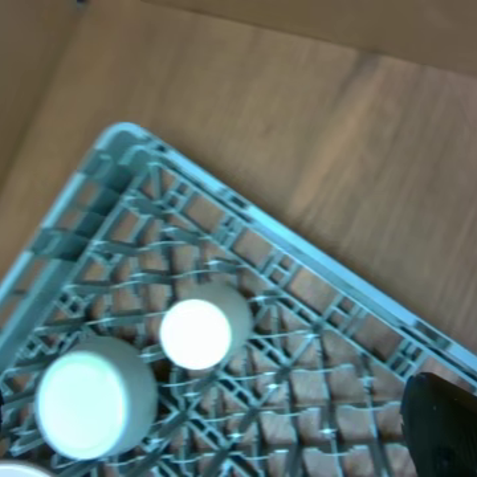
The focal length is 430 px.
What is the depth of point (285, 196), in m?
0.47
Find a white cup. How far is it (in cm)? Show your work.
Position in the image: (96, 392)
Edges: (40, 429), (151, 373)
Span in the image = √((151 - 40)² + (429 - 373)²) = 124 px
True span ≈ 11.6 cm
Distance from the camera = focal length × true span / span in the image = 430 × 11.6 / 124 = 40.2 cm
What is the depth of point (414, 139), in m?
0.44
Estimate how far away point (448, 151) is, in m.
0.43
